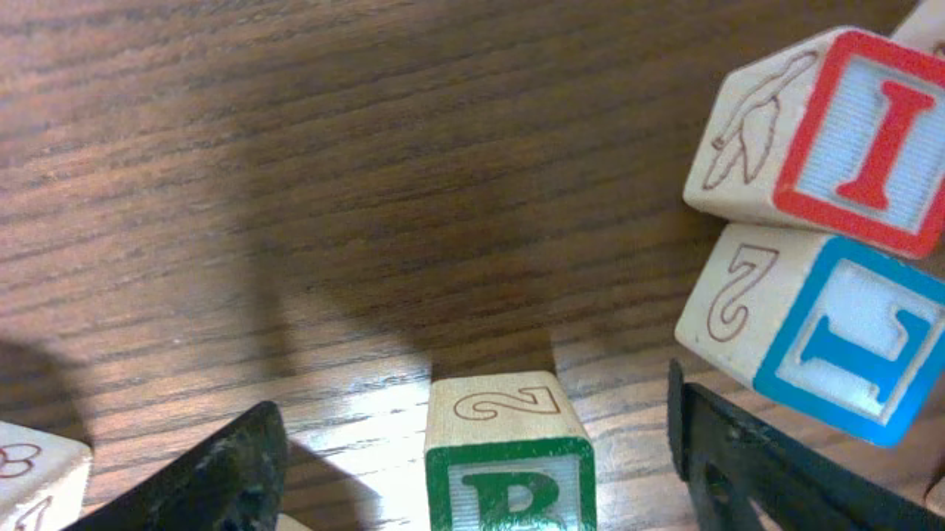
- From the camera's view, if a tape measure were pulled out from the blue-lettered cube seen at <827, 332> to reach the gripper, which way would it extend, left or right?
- Left
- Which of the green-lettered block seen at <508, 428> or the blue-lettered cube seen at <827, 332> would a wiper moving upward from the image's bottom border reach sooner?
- The green-lettered block
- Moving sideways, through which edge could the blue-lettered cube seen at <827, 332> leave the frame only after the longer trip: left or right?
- Left
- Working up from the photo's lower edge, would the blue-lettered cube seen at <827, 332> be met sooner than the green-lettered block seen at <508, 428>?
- No
